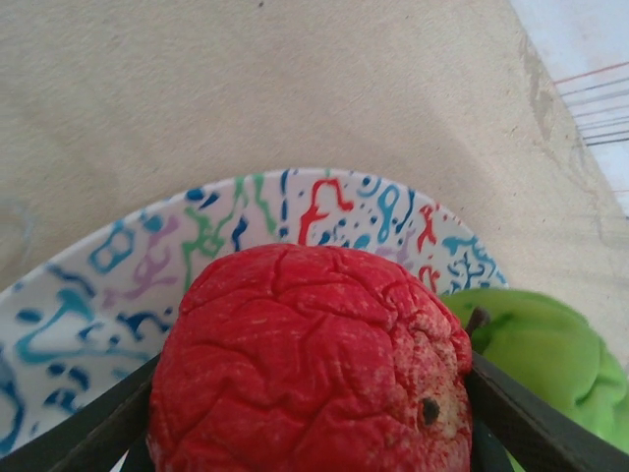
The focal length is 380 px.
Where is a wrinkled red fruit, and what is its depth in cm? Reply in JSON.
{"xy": [310, 365], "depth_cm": 6.5}
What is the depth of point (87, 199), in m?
0.092
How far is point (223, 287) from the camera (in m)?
0.078
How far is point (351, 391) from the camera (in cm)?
6.4
